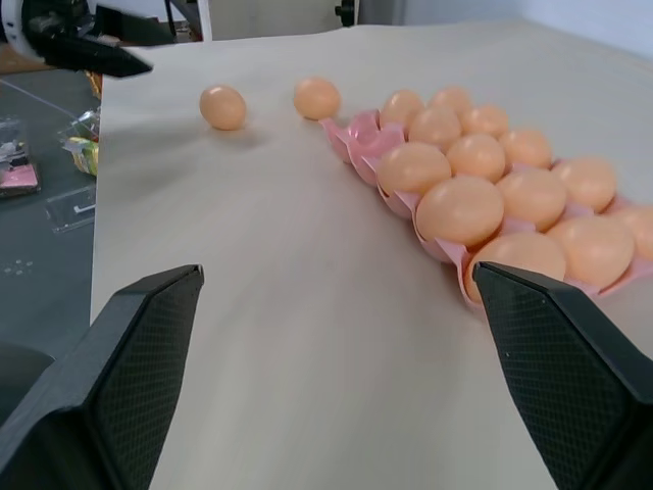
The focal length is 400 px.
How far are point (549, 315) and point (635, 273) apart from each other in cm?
17.8

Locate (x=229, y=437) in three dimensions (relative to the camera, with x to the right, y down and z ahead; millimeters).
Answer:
(-38, 79, 164)

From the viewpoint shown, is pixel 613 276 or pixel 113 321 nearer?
pixel 113 321

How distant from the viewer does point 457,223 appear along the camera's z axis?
0.704ft

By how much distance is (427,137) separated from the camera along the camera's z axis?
0.974ft

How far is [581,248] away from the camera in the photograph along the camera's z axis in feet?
0.684

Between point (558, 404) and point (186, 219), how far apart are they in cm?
25.1

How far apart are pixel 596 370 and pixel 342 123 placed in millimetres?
374

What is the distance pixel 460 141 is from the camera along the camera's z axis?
0.272m

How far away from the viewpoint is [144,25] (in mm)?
367

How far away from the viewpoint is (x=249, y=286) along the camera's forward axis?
9.01 inches

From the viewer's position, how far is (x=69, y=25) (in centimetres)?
31.7

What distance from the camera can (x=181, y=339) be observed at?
8.6 centimetres

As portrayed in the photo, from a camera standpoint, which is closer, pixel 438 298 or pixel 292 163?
pixel 438 298

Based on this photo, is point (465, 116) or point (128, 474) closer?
point (128, 474)

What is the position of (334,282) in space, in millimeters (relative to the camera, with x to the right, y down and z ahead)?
(7, 22, 232)

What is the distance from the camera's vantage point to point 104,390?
5.7 cm

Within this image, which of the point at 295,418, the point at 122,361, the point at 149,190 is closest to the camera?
the point at 122,361

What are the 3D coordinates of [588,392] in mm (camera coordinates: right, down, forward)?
(42, 23, 63)

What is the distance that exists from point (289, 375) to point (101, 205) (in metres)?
0.199

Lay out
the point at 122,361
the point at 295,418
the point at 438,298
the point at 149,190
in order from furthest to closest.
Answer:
the point at 149,190, the point at 438,298, the point at 295,418, the point at 122,361

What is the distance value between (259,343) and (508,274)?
0.139 metres

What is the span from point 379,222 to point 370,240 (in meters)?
0.021
